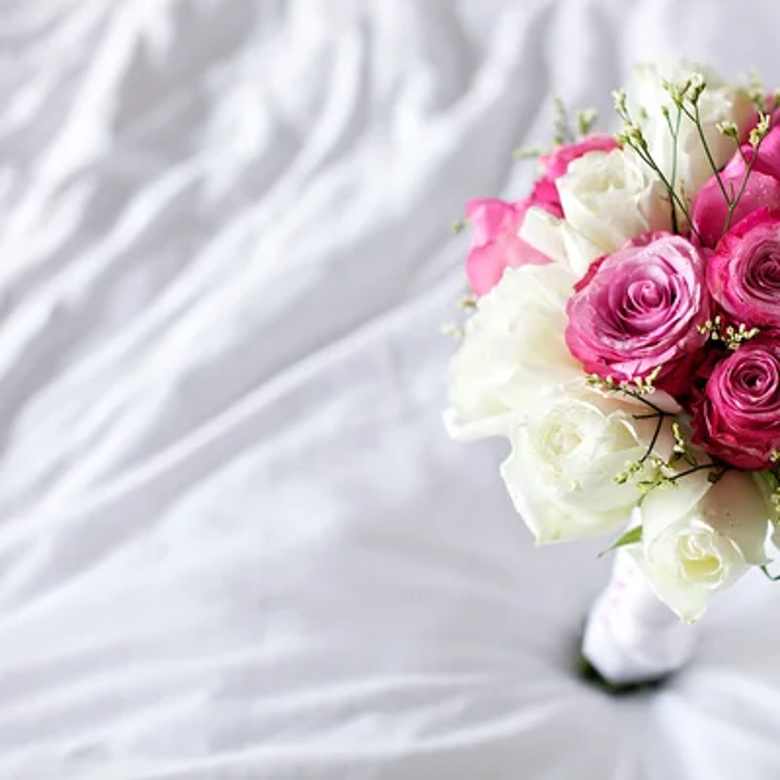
### From this vantage point, how far off is the rose bud at (640, 311)? (in mm) Roughly is fine. Don't use digits.
five hundred fifty-five millimetres

### please estimate depth for the wedding bouquet at (751, 350)
(in mm) Roughly is fine. Don't use digits.
five hundred forty-six millimetres

### Is the bouquet stem wrap at (634, 630) more than 420 millimetres from where the picture was taken? True or false?
true

### Camera-to-spot at pixel (607, 273) range? (in mm) Roughly is fine. Don't use digits.
five hundred sixty-five millimetres

### From the camera, how far is the spot at pixel (381, 51)? (in mm) Roughly is fine. Don't use digits.
one thousand four millimetres

### Which is closer to where the photo was taken from, the spot at pixel (160, 192) or the spot at pixel (757, 299)?
the spot at pixel (757, 299)

